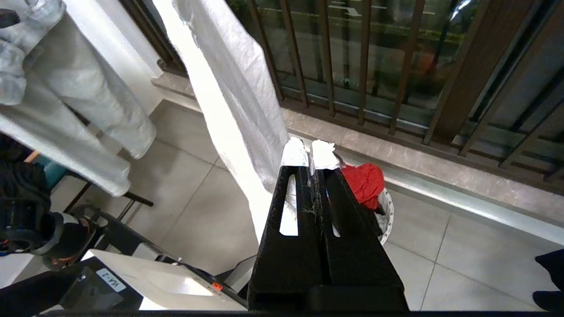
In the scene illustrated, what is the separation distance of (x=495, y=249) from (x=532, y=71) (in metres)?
0.676

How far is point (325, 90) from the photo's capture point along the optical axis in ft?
3.640

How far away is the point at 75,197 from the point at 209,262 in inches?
35.77

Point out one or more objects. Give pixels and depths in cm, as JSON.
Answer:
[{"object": "red cloth", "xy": [364, 182], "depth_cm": 97.2}, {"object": "laundry basket", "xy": [388, 211], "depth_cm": 97.8}]

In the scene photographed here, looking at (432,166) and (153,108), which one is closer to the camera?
(432,166)

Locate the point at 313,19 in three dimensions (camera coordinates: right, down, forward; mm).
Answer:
(97, -428, 873)

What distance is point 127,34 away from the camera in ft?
5.020

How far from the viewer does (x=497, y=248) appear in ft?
3.408

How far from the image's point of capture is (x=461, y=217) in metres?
1.127

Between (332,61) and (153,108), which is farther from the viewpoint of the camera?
(153,108)

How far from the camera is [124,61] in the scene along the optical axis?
5.088 feet

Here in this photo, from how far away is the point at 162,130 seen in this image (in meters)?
1.897

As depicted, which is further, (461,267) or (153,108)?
(153,108)

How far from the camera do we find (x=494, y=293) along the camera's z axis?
97.5cm

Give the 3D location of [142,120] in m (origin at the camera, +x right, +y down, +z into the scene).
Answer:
(-0.574, -0.163, 1.183)

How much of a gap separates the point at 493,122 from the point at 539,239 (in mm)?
506

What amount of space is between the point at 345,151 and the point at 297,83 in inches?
13.20

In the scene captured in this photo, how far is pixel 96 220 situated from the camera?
0.662 meters
